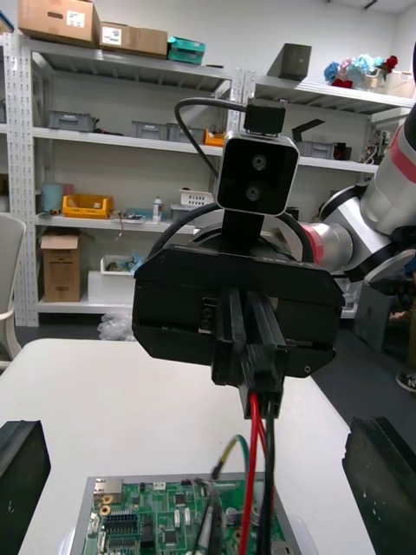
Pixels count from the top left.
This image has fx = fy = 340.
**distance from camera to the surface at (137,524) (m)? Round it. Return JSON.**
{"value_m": 0.3}

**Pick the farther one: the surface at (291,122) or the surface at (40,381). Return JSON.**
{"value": "surface at (291,122)"}

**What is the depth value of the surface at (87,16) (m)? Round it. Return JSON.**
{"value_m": 2.1}

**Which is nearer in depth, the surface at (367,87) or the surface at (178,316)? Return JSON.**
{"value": "surface at (178,316)"}

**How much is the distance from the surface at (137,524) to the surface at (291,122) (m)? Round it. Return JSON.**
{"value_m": 3.2}

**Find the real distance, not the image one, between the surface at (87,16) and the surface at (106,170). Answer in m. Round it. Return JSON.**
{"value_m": 1.1}

